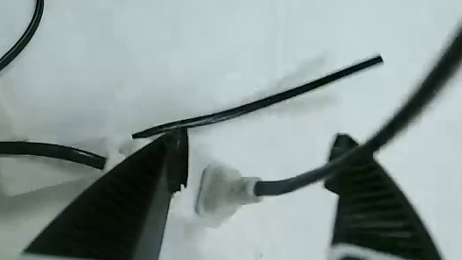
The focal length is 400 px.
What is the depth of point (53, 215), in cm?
18.6
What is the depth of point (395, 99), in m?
0.213
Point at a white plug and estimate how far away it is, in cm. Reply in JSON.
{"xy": [226, 191], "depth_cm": 19.1}
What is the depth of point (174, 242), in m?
0.185
